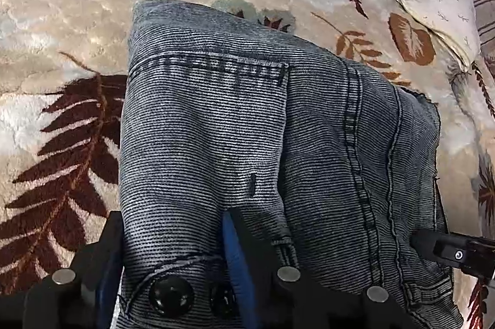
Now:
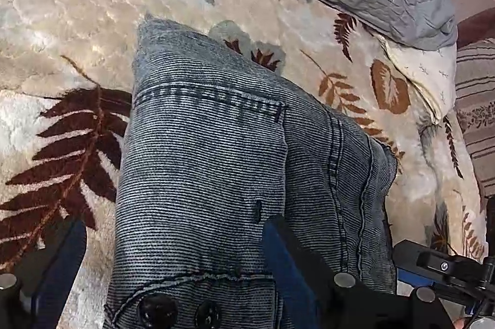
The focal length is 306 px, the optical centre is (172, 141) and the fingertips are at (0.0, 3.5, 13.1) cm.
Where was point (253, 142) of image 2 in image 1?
[249, 113]
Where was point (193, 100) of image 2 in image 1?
[184, 69]
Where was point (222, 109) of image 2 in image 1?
[215, 78]
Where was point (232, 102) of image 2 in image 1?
[226, 69]
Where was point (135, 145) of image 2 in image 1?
[130, 123]
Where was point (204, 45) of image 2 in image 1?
[198, 14]
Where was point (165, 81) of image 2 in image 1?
[153, 53]
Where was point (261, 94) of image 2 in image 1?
[261, 57]
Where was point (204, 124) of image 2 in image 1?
[196, 96]
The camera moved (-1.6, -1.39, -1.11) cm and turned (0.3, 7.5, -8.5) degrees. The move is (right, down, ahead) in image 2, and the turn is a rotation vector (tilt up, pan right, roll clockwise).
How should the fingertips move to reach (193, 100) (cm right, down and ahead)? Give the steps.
In image 1: (184, 69)
Lens distortion: small
With the camera's turn undone = (184, 69) rotated by (-0.3, -7.5, 8.5) degrees = (154, 70)
Shift in x = 154 - 193 = -39 px
Pixels from centre = 154 - 172 = -18 px
Depth = (focal length · move right - pixels from centre · move ahead) / shift = (306 · (-1.6) - (-18) · (-1.11)) / (-39) = (-489.6 - 19.98) / (-39) = -509.58 / (-39) = 13.1 cm
Right of the camera = (x - centre x) · depth / focal length = (193 - 172) · 13.1 / 306 = 0.9 cm
Down from the camera = (y - centre y) · depth / focal length = (100 - 141) · 13.1 / 306 = -1.8 cm
Offset = (right, down, depth) - fingertips = (0.9, -1.8, 13.1) - (0.0, 3.5, 13.1) = (0.9, -5.3, 0.0) cm
Is that point where the fingertips would close? no
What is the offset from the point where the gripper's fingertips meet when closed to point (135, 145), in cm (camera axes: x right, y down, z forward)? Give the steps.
In image 1: (130, 123)
Lens distortion: small
With the camera's turn undone = (130, 123) rotated by (-0.3, -7.5, 8.5) degrees = (92, 115)
Shift in x = 92 - 135 = -43 px
Pixels from centre = 92 - 172 = -80 px
Depth = (focal length · move right - pixels from centre · move ahead) / shift = (306 · (-1.6) - (-80) · (-1.11)) / (-43) = (-489.6 - 88.8) / (-43) = -578.4 / (-43) = 13.5 cm
Right of the camera = (x - centre x) · depth / focal length = (135 - 172) · 13.5 / 306 = -1.6 cm
Down from the camera = (y - centre y) · depth / focal length = (145 - 141) · 13.5 / 306 = 0.2 cm
Offset = (right, down, depth) - fingertips = (-1.6, 0.2, 13.5) - (0.0, 3.5, 13.1) = (-1.6, -3.3, 0.4) cm
Is that point where the fingertips would close? no
